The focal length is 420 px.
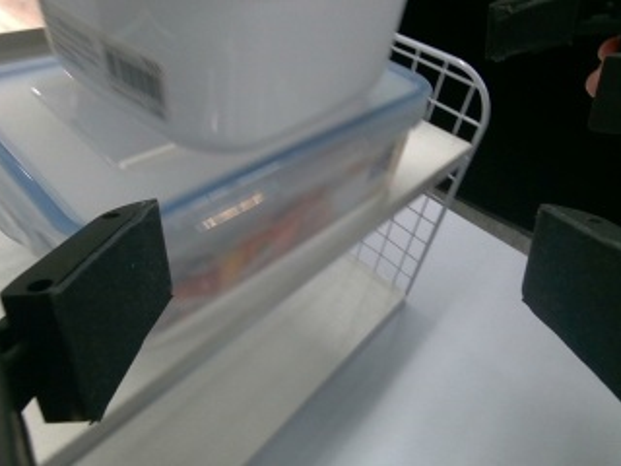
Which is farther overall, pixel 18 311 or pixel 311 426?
pixel 311 426

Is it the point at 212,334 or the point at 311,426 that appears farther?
the point at 311,426

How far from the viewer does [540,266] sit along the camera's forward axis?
0.093 m

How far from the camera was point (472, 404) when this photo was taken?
385 mm

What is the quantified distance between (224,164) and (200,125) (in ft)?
0.064

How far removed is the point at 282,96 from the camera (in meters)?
0.150

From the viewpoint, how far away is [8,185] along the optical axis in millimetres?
138

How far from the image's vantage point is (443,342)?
0.428 metres

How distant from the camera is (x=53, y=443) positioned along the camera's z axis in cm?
14.0

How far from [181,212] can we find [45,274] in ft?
0.233

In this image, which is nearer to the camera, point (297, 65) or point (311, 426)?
point (297, 65)

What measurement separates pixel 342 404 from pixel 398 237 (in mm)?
233

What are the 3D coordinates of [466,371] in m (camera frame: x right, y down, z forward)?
(0.153, 0.136, 0.408)

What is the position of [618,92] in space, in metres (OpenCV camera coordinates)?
(0.095, -0.044, 0.128)

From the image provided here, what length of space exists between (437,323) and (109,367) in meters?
0.414

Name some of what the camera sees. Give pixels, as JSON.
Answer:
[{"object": "blue-rimmed clear food container", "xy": [198, 183]}]

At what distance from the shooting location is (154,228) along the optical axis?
0.091 metres

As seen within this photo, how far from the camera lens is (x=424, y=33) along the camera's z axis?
125.4 centimetres
